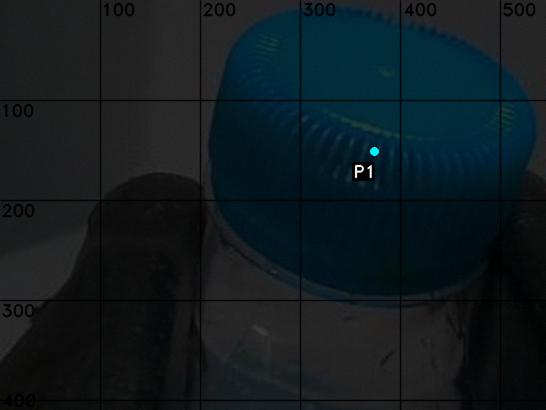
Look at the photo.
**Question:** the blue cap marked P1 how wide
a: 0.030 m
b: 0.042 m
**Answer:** a

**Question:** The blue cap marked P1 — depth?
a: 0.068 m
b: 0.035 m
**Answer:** a

